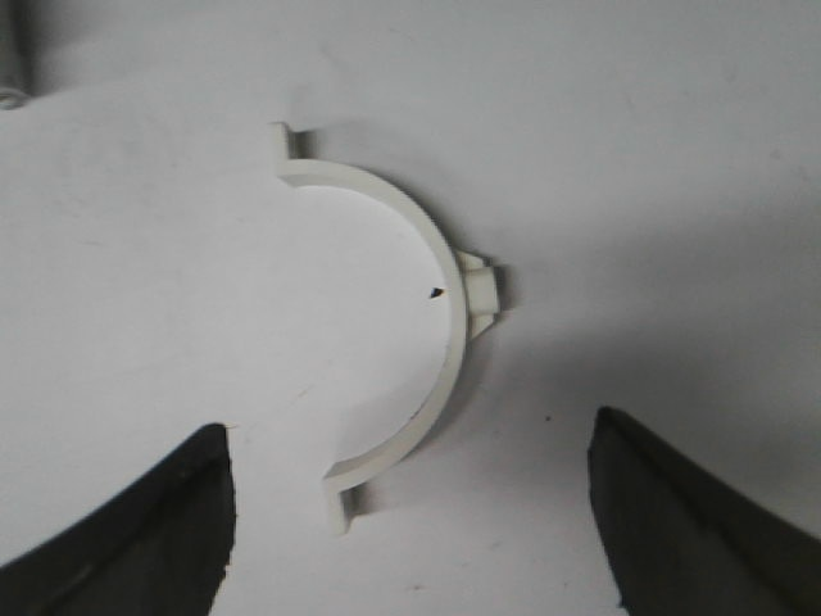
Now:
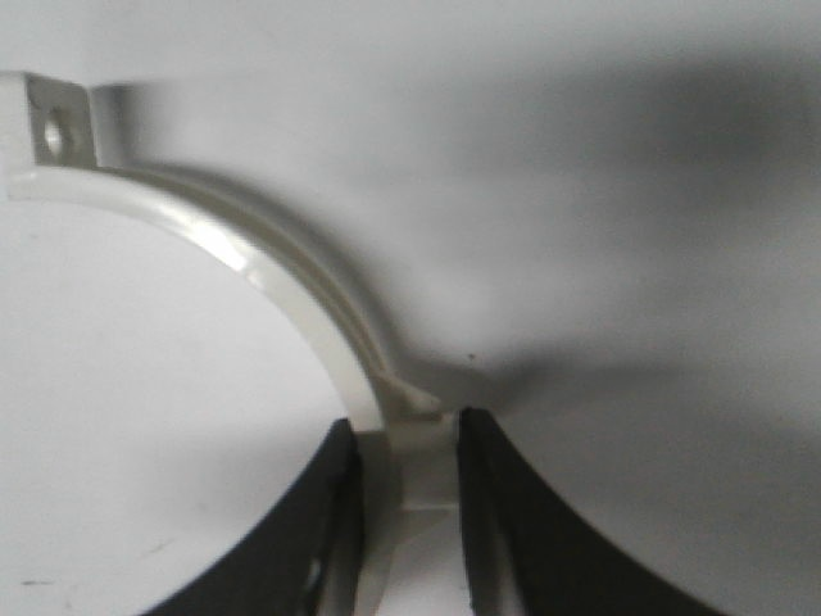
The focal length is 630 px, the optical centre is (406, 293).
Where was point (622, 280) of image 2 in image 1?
[553, 198]
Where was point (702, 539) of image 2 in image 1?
[628, 342]
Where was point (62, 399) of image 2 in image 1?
[254, 307]
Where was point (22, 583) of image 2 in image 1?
[232, 426]
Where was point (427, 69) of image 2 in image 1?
[434, 105]
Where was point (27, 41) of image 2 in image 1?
[232, 119]
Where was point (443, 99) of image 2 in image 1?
[443, 118]
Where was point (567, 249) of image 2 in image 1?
[520, 185]
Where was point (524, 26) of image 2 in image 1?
[479, 78]
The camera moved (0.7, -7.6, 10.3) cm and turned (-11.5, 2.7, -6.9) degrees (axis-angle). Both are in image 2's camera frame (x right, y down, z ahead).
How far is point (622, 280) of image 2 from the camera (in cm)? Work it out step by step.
Match in image 1: (553, 198)
Lens distortion: small
With the camera's turn undone = (553, 198) rotated by (11.5, -2.7, 6.9) degrees = (547, 83)
Parallax in y = 83 - 280 = -197 px
Pixels from centre = 83 - 293 = -210 px
Depth = (focal length * move down - pixels from centre * move ahead) / parallax = (630 * (-7.6) - (-210) * 10.3) / (-197) = (-4788 - (-2163)) / (-197) = -2625 / (-197) = 13.3 cm
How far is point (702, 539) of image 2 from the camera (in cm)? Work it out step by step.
Match in image 1: (628, 342)
Lens distortion: small
With the camera's turn undone = (628, 342) rotated by (11.5, -2.7, 6.9) degrees = (595, 240)
Parallax in y = 240 - 539 = -299 px
Pixels from centre = 240 - 293 = -53 px
Depth = (focal length * move down - pixels from centre * move ahead) / parallax = (630 * (-7.6) - (-53) * 10.3) / (-299) = (-4788 - (-545.9)) / (-299) = -4242.1 / (-299) = 14.2 cm
